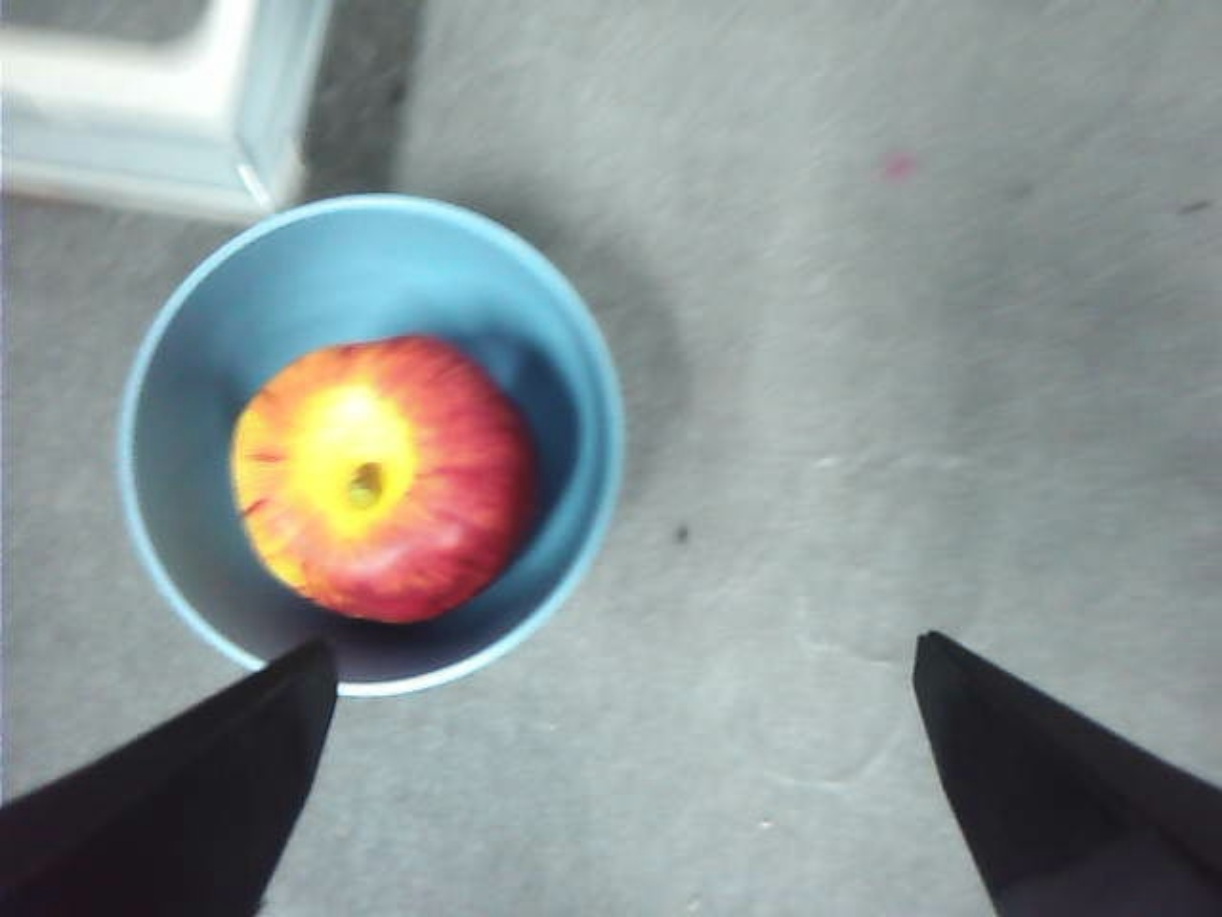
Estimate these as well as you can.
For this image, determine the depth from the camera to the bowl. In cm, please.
23.9 centimeters
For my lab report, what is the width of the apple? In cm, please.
6.9 centimeters
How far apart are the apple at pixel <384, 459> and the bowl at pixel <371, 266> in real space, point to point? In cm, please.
6.9 centimeters
